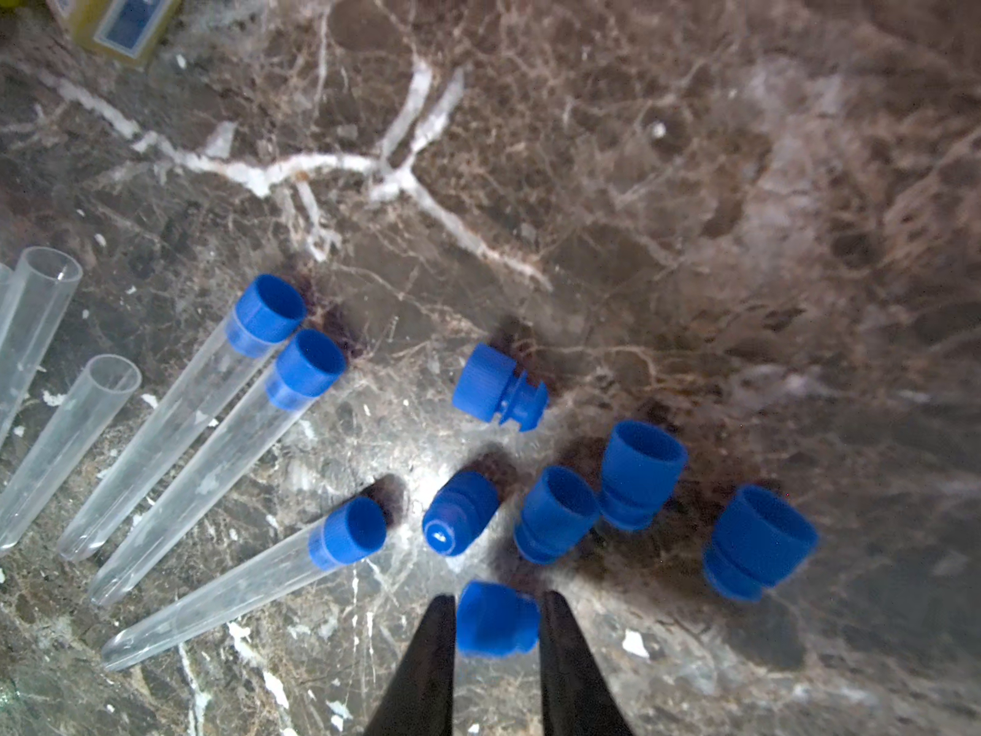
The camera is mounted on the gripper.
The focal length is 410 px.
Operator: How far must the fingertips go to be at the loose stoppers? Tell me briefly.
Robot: Approximately 2.7 cm.
